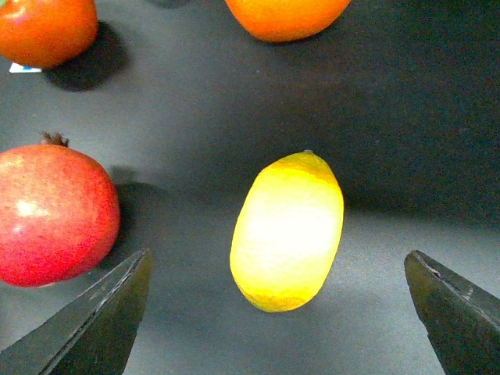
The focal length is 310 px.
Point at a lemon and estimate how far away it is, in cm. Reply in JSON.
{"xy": [287, 231], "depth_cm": 13.4}
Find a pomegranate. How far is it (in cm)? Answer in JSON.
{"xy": [51, 215], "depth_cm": 14.7}
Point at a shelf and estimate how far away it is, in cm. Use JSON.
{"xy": [180, 101], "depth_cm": 24.0}
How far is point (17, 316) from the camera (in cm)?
20.5
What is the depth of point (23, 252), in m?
0.142
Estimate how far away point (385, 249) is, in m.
0.176
